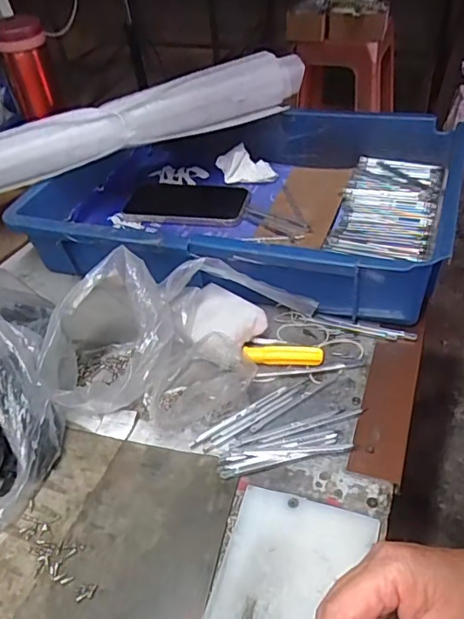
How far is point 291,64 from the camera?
619mm

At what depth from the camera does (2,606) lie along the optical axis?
33.2cm

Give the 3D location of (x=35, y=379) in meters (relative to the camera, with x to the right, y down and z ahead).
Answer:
(-0.147, 0.053, 0.399)

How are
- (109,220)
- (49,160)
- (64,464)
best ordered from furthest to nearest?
(109,220), (49,160), (64,464)

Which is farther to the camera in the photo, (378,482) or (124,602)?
(378,482)

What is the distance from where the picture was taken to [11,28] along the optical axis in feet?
2.002

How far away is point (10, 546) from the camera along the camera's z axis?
14.30 inches

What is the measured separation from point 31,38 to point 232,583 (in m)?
0.602

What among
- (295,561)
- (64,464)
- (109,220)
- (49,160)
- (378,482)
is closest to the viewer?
(295,561)

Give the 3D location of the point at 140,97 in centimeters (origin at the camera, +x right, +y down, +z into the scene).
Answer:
(-9.6, -22.2, 58.0)

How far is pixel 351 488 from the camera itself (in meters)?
0.365

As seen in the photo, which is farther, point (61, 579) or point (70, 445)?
point (70, 445)

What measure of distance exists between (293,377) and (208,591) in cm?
18.4

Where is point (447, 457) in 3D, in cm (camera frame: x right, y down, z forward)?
(43.5, 29.8, 103.8)

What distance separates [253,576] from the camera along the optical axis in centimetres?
32.1

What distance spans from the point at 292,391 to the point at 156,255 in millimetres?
173

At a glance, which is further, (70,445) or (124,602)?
(70,445)

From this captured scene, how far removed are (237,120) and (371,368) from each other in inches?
13.13

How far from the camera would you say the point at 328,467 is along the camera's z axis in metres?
0.380

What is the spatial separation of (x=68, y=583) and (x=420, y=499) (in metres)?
0.818

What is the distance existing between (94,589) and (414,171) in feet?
1.741

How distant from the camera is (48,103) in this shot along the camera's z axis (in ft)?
2.207

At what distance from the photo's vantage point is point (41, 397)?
40.2cm
